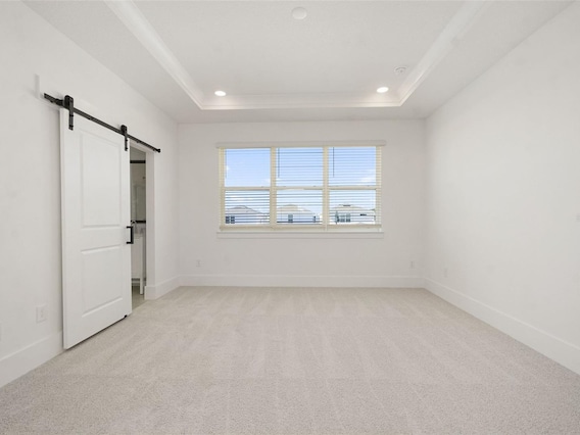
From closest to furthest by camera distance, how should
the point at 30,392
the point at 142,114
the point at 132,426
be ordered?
the point at 132,426
the point at 30,392
the point at 142,114

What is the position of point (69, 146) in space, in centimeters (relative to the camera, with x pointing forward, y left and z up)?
(251, 187, 60)

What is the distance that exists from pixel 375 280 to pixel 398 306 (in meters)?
1.07

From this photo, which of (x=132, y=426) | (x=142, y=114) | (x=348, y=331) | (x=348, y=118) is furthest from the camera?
(x=348, y=118)

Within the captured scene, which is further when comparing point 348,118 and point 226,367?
point 348,118

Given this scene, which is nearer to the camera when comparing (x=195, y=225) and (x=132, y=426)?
(x=132, y=426)

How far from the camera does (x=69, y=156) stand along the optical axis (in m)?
2.51

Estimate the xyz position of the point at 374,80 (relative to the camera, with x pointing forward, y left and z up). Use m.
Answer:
(3.76, -1.05, 1.72)

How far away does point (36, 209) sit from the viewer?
7.36 ft

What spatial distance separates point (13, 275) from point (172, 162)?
296 cm

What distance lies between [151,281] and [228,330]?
5.90 feet

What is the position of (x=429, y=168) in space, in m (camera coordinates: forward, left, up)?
(4.68, -2.16, 0.75)

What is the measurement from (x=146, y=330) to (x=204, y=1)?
9.77ft

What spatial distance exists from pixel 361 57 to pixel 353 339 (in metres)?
2.87

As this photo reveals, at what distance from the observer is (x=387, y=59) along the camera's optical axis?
10.7 ft

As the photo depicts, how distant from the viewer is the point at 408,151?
4856 mm

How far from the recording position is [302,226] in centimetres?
499

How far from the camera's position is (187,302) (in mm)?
3940

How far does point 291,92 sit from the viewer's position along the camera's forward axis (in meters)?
4.08

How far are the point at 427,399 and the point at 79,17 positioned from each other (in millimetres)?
3702

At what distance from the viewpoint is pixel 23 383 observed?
199 centimetres

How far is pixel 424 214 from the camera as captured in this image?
4836 mm
